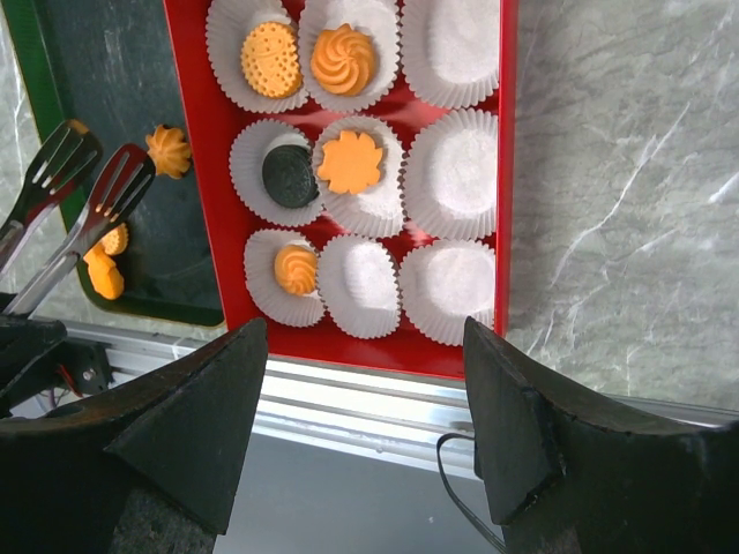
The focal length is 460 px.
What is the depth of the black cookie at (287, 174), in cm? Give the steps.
Physical size ≈ 4.5 cm
Opposite edges: (280, 147), (296, 208)
Apparent size = √((296 - 280)² + (208 - 147)²) = 63 px
Depth = focal length × physical size / apparent size = 460 × 4.5 / 63 = 32.9 cm
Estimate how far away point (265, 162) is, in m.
0.334
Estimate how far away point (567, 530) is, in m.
0.069
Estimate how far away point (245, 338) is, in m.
0.126
